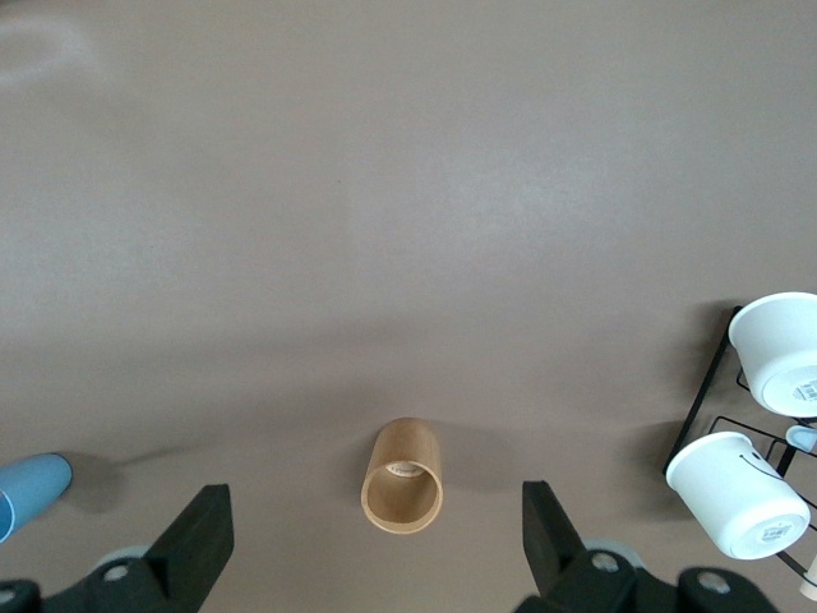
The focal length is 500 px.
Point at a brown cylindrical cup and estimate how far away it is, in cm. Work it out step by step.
Position in the image: (401, 494)
Opposite edges: (402, 418), (402, 533)
Apparent size = 533 - 418 = 115 px
Real size: about 13.5 cm
Distance = focal length * real size / apparent size = 500 * 13.5 / 115 = 58.7 cm
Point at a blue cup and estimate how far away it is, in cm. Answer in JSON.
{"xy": [32, 482], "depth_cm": 57.1}
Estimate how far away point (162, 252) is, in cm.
60.3
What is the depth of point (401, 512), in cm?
52.5
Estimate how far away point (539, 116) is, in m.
0.562
